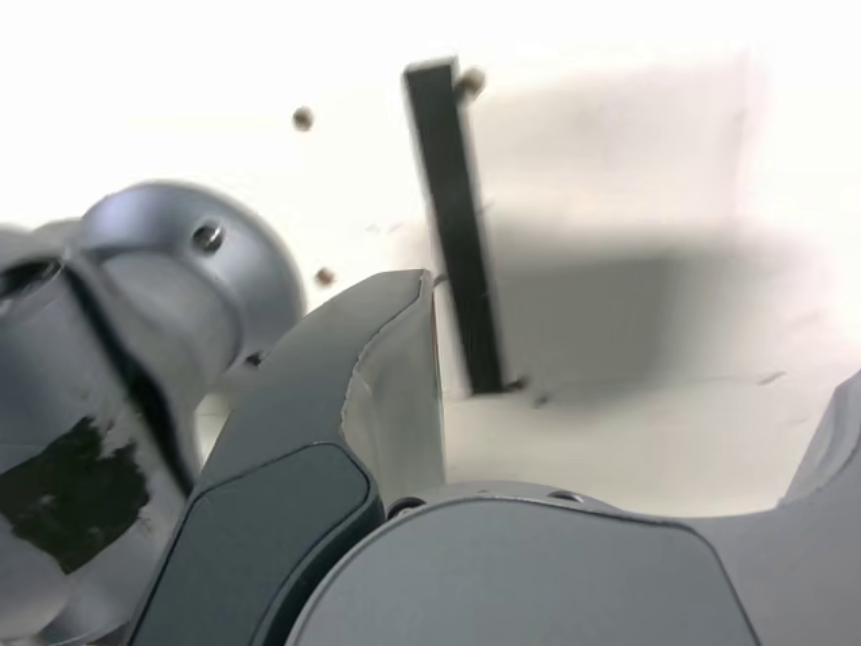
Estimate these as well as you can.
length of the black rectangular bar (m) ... 0.15
